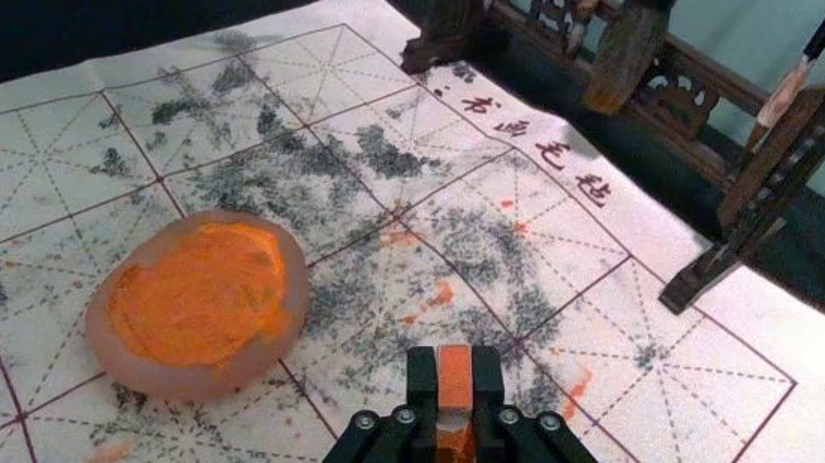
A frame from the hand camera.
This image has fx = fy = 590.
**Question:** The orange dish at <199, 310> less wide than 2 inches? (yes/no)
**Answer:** No

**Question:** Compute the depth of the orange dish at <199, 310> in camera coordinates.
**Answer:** Around 10.5 inches.

